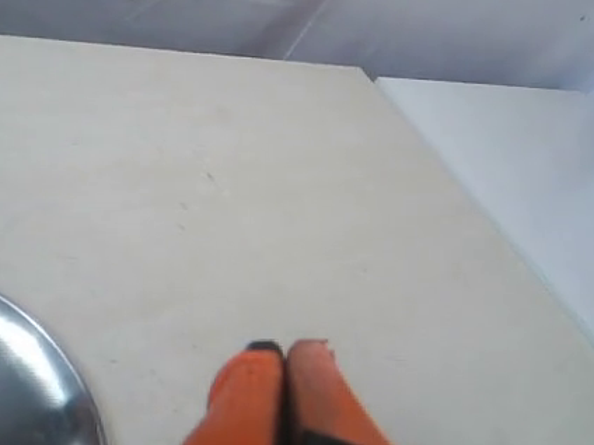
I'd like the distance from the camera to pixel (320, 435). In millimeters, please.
86 millimeters
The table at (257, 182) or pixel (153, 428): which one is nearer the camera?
pixel (153, 428)
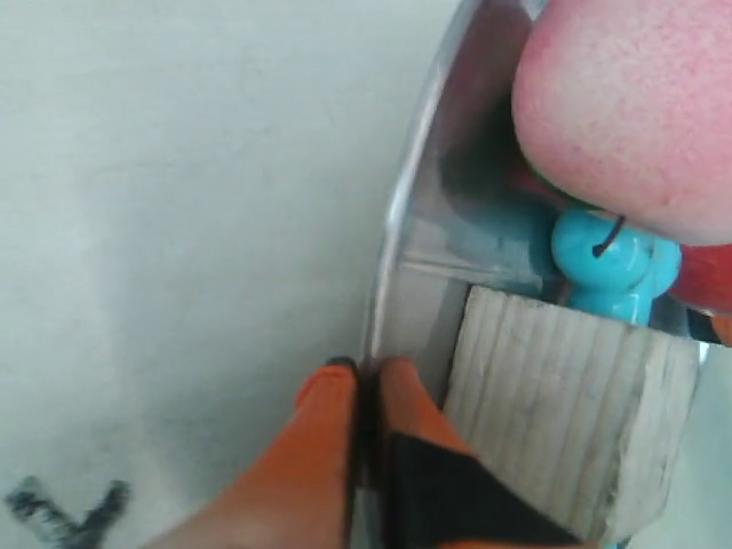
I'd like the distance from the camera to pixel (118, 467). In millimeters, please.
142 millimeters
